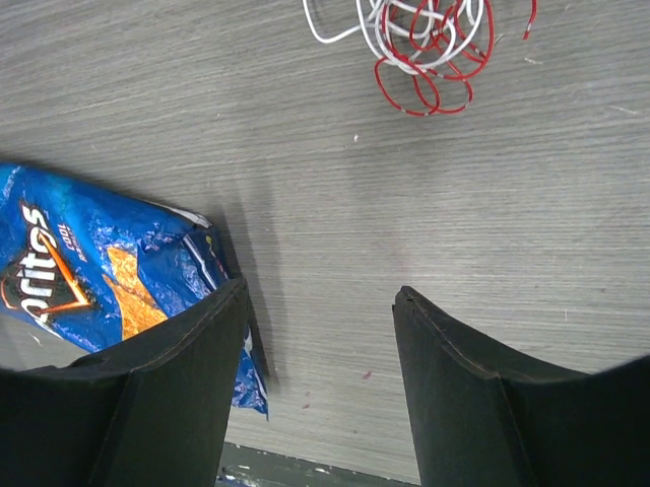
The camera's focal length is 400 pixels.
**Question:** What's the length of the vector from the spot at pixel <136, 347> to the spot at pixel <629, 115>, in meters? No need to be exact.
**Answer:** My estimate is 0.22m.

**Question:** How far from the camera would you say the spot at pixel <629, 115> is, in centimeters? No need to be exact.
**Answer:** The camera is 18cm from the spot at pixel <629, 115>.

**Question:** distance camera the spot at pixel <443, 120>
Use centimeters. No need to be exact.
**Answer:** Approximately 21cm.

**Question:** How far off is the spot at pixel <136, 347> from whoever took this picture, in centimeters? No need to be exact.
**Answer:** That's 8cm.

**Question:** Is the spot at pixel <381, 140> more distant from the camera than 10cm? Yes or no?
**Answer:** yes

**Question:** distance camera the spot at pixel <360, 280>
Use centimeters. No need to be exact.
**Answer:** That's 27cm.

